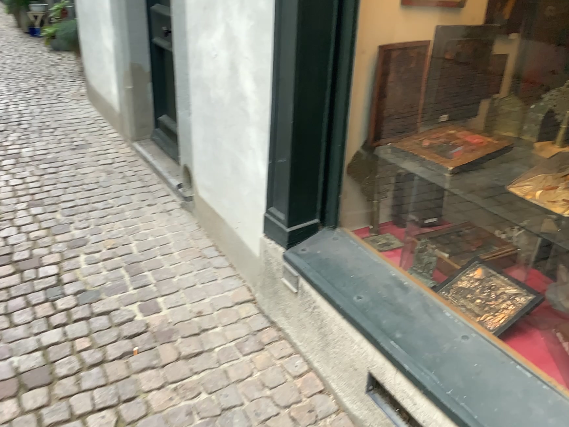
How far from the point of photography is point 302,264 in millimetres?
1991

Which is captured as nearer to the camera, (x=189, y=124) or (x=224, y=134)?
(x=224, y=134)

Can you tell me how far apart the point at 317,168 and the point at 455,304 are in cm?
70

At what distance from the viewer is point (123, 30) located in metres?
3.92

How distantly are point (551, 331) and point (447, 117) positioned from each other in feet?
3.06

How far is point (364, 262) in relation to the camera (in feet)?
6.33

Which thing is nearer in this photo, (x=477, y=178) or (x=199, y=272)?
(x=477, y=178)

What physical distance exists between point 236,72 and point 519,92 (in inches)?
49.1

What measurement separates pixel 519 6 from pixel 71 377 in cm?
228

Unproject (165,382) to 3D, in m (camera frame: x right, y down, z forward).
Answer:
(-0.44, 0.63, 1.94)

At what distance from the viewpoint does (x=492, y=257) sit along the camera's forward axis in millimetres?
1917

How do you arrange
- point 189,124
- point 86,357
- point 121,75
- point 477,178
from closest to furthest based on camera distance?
point 477,178 < point 86,357 < point 189,124 < point 121,75

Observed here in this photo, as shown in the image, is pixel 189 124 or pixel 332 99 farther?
pixel 189 124

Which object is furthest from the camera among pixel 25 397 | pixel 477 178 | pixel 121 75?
pixel 121 75

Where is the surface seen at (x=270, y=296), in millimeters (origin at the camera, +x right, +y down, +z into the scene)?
(-59, 360, 2270)

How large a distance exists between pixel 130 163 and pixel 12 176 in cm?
81

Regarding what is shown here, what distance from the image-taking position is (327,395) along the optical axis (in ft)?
6.24

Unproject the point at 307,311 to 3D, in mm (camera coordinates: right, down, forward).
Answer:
(89, 374, 2005)

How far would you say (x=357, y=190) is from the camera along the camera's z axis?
6.97 ft

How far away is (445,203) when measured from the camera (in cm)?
185

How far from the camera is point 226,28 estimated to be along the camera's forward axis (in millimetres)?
2291

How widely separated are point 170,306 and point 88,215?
3.64 ft

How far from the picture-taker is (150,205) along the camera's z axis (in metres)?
3.26
